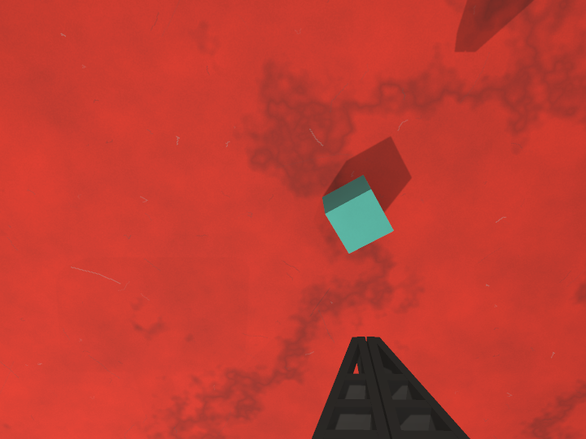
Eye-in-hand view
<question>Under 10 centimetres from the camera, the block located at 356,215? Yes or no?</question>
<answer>No.</answer>
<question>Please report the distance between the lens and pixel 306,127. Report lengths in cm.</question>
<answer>24.7 centimetres.</answer>
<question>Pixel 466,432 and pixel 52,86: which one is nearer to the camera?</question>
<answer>Pixel 52,86.</answer>
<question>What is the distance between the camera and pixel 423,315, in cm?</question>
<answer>29.4 centimetres.</answer>
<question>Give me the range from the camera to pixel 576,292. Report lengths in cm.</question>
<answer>28.7 centimetres.</answer>
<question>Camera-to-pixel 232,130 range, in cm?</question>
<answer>24.8 centimetres.</answer>
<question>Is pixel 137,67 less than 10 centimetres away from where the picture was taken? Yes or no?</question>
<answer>No.</answer>
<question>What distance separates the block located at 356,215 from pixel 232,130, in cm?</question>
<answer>8.6 centimetres.</answer>
